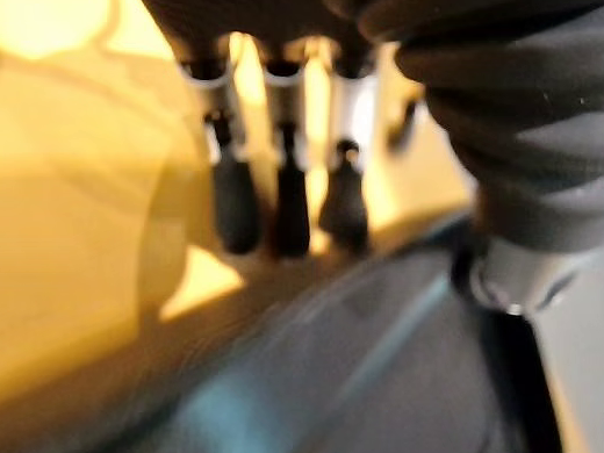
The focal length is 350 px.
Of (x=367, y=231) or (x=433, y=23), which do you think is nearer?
(x=433, y=23)

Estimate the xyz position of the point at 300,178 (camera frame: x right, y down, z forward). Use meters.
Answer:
(-0.001, -0.019, 0.136)

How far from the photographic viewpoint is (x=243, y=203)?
139 millimetres

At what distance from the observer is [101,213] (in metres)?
0.145

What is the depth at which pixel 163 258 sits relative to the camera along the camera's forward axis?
0.511ft

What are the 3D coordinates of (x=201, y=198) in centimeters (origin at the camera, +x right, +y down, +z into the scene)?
(-4.7, -1.3, 16.6)

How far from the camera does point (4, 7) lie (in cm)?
13.0

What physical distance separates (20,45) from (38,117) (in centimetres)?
2.8

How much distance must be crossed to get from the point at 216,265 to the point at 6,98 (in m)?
0.101

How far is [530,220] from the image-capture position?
0.200 feet

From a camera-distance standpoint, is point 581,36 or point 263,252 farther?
point 263,252

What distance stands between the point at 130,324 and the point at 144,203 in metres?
0.051

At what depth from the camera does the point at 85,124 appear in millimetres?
144

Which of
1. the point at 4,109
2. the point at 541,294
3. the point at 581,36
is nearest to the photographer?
the point at 581,36

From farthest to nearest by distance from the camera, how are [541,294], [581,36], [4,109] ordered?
[4,109], [541,294], [581,36]

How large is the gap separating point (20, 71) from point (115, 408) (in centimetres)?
12.9

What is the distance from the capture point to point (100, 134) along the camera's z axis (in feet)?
0.482

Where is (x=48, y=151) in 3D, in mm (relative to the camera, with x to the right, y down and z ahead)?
(-97, -29, 136)

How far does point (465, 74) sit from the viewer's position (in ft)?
0.154

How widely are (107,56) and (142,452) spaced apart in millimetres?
150

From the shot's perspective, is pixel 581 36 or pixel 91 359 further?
pixel 91 359

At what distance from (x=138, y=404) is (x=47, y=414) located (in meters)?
0.021

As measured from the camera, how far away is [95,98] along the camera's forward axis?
0.483 feet
